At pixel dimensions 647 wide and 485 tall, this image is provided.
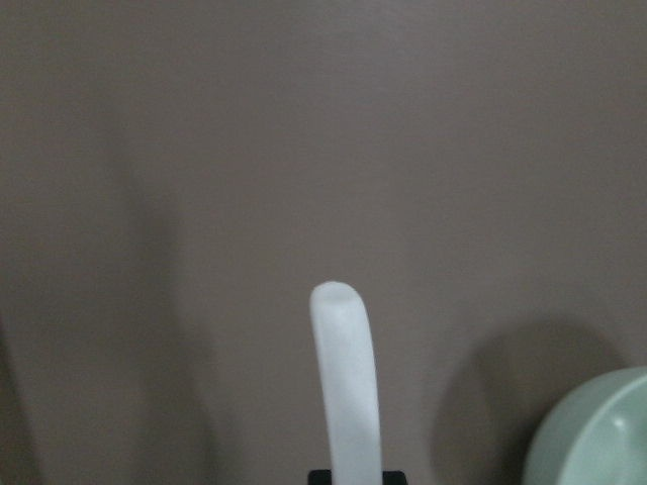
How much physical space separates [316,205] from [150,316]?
98 mm

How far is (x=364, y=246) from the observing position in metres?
0.25

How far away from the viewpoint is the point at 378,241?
0.25 m

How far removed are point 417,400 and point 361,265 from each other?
7.9 centimetres

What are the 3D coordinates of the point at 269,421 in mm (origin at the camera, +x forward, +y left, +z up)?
(233, 27, -88)

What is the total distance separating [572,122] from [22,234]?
301 mm

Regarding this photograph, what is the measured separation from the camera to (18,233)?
0.689 ft

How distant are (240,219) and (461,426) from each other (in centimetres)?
16.4

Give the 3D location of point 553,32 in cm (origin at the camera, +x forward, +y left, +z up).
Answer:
(28.0, -13.7, 12.7)

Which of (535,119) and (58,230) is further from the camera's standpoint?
(535,119)

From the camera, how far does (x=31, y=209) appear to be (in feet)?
0.69

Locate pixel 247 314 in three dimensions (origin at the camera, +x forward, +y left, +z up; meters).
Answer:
(0.233, 0.038, -0.034)

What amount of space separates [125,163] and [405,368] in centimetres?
17.5

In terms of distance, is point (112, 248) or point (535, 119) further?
point (535, 119)

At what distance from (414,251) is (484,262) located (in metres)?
0.04

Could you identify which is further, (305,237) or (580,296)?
(580,296)

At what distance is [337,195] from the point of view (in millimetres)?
246

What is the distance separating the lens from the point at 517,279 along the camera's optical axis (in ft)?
0.88

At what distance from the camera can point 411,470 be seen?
0.25 m

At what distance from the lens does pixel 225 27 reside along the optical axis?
23.5 cm

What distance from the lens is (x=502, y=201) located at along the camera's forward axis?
10.58 inches
